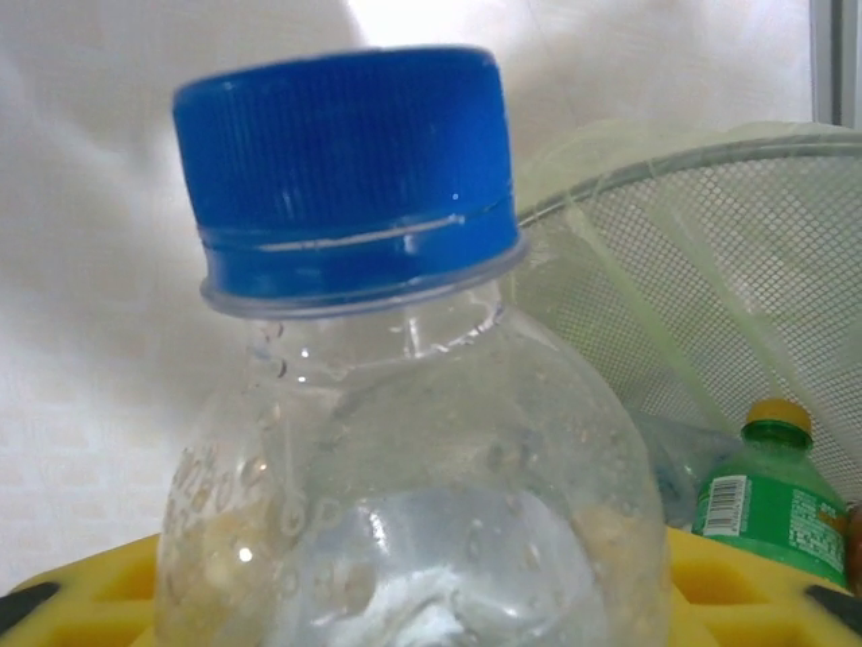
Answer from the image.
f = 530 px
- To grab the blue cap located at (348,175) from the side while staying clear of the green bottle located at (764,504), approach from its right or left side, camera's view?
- Left.
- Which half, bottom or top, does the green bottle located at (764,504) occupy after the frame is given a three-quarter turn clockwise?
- Top.
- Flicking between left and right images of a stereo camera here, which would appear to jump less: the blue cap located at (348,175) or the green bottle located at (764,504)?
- The green bottle.
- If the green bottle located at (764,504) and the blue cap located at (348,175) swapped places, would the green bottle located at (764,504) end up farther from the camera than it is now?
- No.
